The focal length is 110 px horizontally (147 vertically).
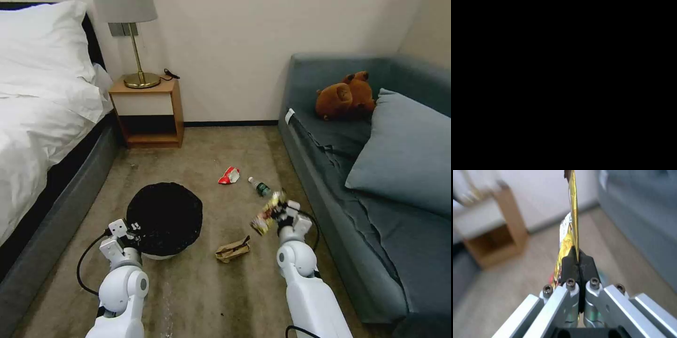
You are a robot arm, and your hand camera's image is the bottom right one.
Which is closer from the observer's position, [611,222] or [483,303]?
[483,303]

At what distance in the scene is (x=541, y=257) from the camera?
901 mm

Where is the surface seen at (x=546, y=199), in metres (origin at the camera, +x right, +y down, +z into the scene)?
(-0.193, -0.428, 1.172)

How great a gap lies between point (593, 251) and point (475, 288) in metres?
0.93

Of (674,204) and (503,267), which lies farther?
(503,267)

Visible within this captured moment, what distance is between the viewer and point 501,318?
24.48 inches

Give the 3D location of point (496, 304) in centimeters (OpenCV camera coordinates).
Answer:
(-42.7, 23.5, 70.0)

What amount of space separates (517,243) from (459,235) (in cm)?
43.1

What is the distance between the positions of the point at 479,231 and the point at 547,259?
1.978 ft

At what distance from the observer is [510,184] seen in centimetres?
110.1

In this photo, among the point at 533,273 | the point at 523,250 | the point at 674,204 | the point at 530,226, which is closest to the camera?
the point at 674,204

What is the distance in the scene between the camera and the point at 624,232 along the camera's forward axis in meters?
0.69

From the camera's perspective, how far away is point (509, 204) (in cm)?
102.8

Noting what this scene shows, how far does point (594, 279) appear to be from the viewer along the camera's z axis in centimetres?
9.4

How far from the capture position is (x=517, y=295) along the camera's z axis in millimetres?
695

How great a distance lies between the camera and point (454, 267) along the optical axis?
873mm

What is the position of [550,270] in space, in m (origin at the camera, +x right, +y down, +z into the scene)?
(-0.099, 0.083, 0.756)

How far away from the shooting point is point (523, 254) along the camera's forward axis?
1.01m

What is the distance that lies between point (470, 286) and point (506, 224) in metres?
0.49

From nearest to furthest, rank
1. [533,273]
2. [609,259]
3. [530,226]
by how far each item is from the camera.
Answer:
[609,259] → [533,273] → [530,226]

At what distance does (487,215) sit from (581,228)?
75.2cm

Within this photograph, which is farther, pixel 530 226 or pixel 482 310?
pixel 530 226

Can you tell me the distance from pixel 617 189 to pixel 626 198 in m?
0.11
